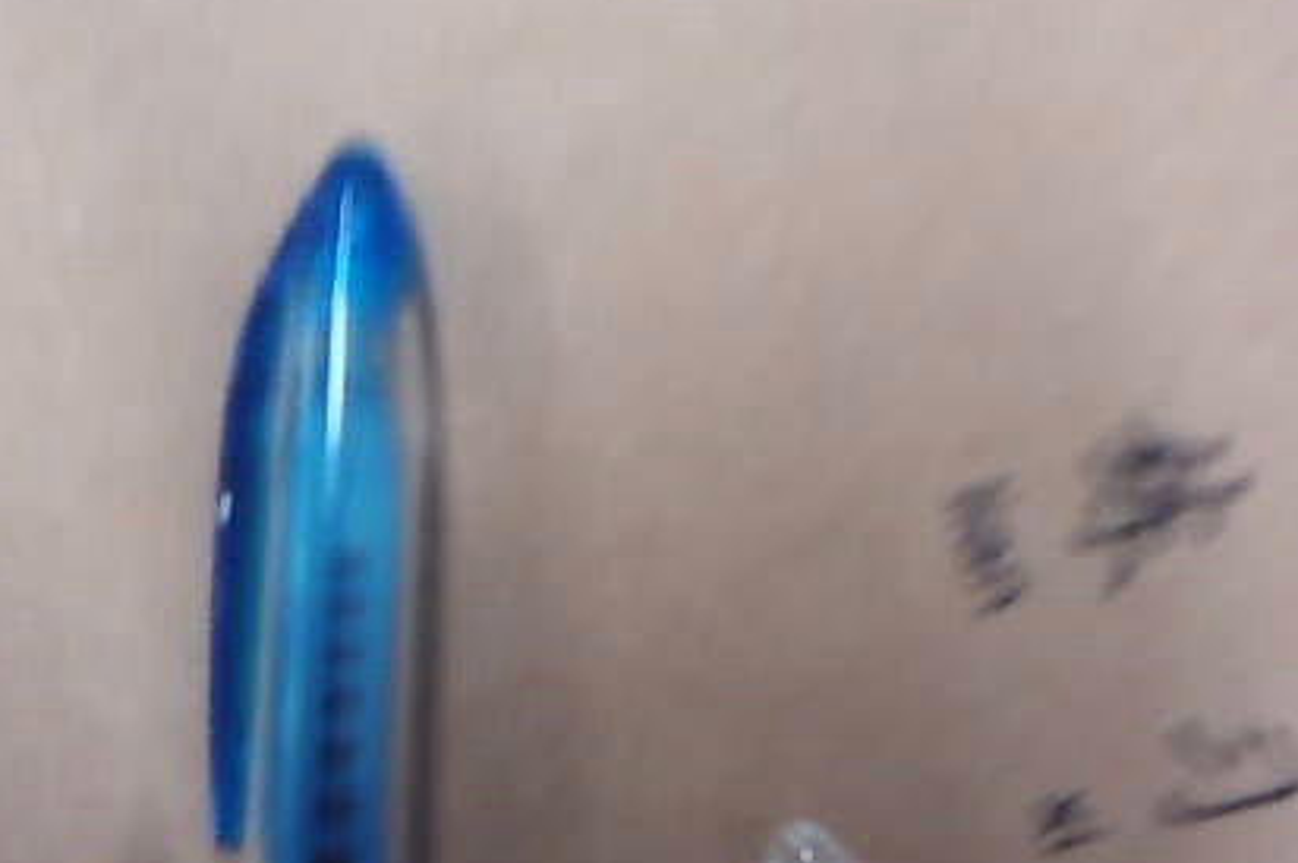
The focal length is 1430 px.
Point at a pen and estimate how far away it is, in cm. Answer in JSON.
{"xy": [332, 382], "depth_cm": 11.3}
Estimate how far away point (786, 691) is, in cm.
11.9
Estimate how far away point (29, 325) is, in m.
0.125
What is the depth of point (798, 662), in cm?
11.9
